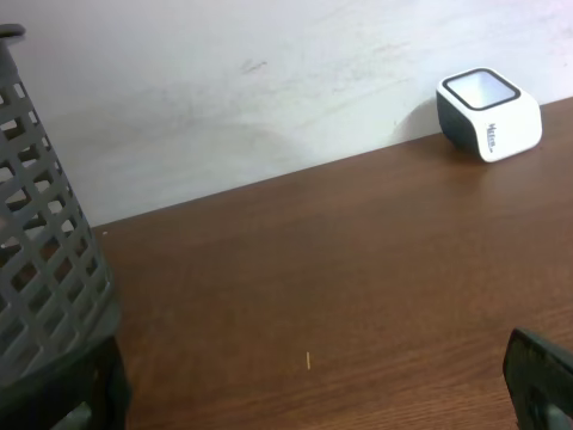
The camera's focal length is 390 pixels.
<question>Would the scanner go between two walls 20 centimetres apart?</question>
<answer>Yep.</answer>
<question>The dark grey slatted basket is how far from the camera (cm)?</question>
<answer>Around 27.8 centimetres.</answer>
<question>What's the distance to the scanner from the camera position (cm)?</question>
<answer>Around 47.1 centimetres.</answer>
